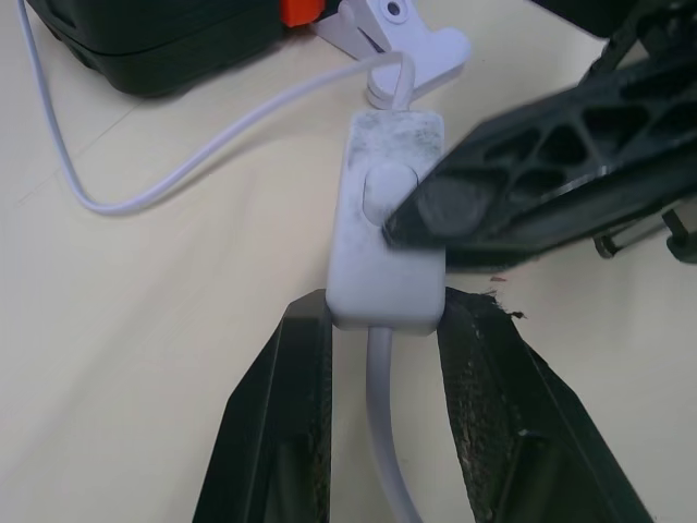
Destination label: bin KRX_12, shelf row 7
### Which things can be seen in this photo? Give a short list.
White switch, white cord, white clip, dark case with an orange part, black robot grippers

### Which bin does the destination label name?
KRX_12

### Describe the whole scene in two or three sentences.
Black gripper jaws hold a small white box with a button and a cord running through it, while another black robotic finger reaches in from the right. A white clip and a dark case with an orange part sit near the top. Everything is on or above a pale, cream-coloured surface.

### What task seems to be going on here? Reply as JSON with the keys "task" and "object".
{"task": "holding and pressing the button", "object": "white inline cord switch"}

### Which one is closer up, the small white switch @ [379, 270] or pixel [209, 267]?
The small white switch @ [379, 270].

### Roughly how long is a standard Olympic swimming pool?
50 metres

